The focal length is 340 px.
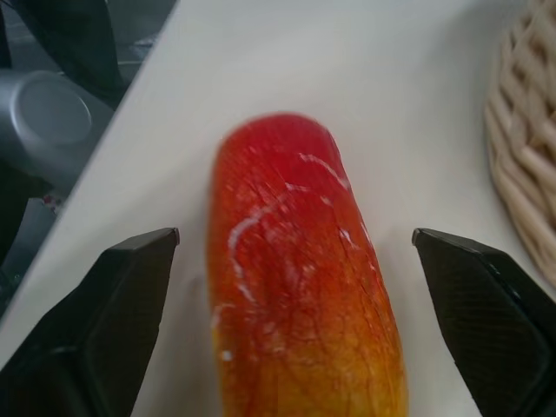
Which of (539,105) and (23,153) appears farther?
(23,153)

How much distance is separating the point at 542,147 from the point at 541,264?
0.135ft

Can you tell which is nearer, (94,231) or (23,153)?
(94,231)

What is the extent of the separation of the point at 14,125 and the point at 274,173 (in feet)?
0.85

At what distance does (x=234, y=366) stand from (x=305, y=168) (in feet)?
0.18

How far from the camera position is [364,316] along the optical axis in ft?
0.26

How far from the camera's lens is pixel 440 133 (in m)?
0.15

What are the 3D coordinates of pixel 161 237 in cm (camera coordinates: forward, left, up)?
(8.5, 2.8, -0.7)

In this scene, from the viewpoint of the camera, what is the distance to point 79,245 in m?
0.12

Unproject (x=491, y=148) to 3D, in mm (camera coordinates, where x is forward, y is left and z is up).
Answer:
(138, -89, 24)

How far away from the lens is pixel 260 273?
81mm

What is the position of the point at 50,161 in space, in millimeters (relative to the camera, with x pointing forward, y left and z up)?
(282, 185, 39)

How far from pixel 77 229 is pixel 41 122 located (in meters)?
0.21

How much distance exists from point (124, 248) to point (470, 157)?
142 mm

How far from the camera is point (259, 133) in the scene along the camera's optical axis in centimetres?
10.4

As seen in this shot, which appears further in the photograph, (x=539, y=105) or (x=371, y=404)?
(x=539, y=105)

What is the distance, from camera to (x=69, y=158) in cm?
29.5

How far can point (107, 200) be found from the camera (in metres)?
0.13

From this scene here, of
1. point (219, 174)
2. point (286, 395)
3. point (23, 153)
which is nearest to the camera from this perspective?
point (286, 395)

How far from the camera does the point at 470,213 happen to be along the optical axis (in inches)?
5.31

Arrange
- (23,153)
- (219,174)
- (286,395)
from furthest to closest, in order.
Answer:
(23,153) → (219,174) → (286,395)

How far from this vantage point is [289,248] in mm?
84
